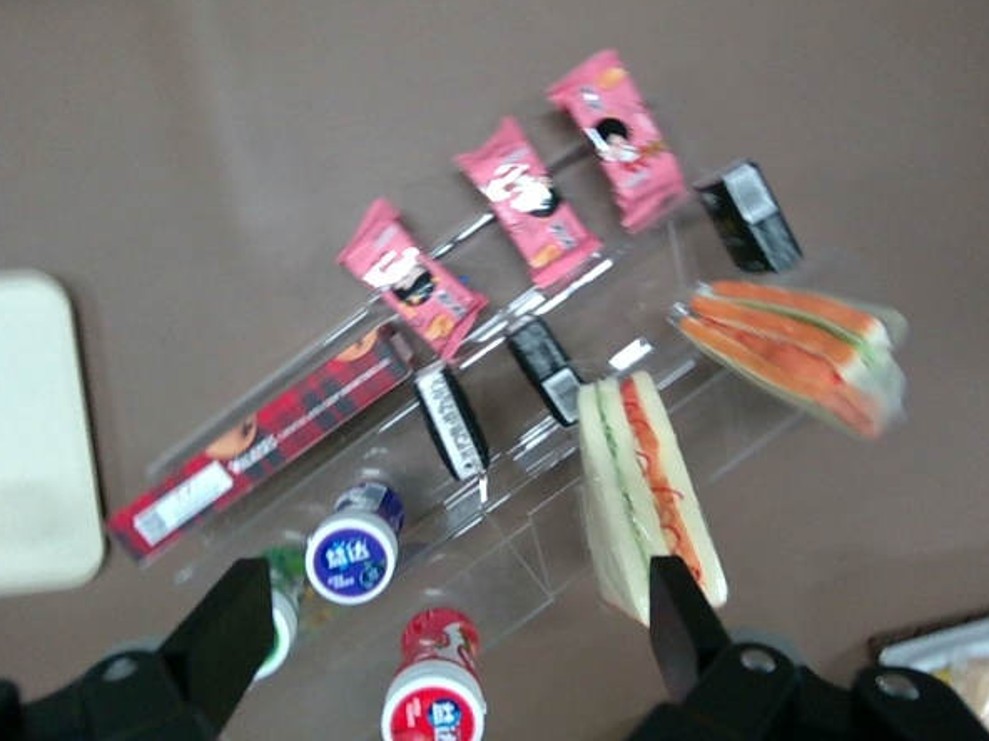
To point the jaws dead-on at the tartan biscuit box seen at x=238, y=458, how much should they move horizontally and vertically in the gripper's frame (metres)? left by 0.179 metres, then down by 0.065 metres
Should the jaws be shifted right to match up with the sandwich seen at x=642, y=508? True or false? true
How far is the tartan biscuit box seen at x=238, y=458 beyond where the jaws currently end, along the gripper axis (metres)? 0.284 metres
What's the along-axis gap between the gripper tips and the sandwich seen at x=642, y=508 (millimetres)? 193 millimetres
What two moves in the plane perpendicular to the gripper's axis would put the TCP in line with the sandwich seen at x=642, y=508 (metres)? right by 0.083 metres, then down by 0.064 metres
